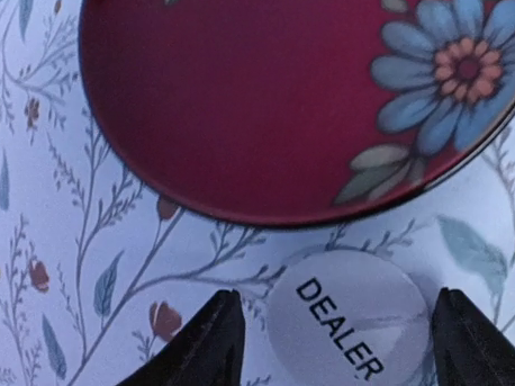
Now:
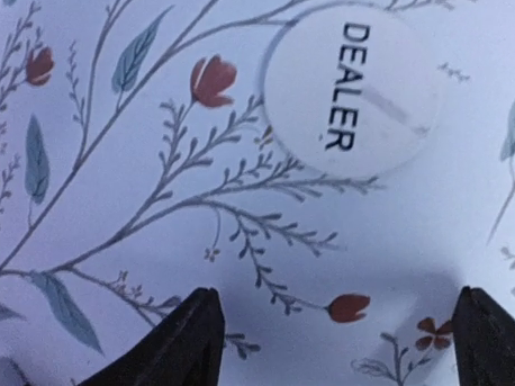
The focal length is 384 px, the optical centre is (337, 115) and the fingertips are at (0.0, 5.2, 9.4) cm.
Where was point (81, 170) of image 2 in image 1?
[88, 366]
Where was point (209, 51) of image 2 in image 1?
[158, 297]
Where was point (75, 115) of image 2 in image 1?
[74, 324]
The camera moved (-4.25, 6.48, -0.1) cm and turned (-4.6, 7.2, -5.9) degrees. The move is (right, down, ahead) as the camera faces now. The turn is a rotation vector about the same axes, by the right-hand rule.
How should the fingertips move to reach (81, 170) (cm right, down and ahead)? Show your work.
Same point in image 1: (88, 366)
Lens distortion: too large to triangulate
Estimated depth: about 10.6 cm
Right of the camera: about -8.4 cm
Down from the camera: about 1.8 cm
From the fingertips = (right, down, depth) - fingertips = (-8.4, 1.8, 10.6) - (0.0, 5.2, 9.4) = (-8.4, -3.4, 1.2) cm
Would closing now pinch that exact spot? no
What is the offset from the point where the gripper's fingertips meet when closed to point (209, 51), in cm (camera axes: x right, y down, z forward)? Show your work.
Same point in image 1: (158, 297)
Lens distortion: too large to triangulate
Estimated depth: about 10.7 cm
Right of the camera: about -3.7 cm
Down from the camera: about -1.9 cm
From the fingertips = (right, down, depth) - fingertips = (-3.7, -1.9, 10.7) - (0.0, 5.2, 9.4) = (-3.7, -7.1, 1.3) cm
Would closing now pinch that exact spot? no
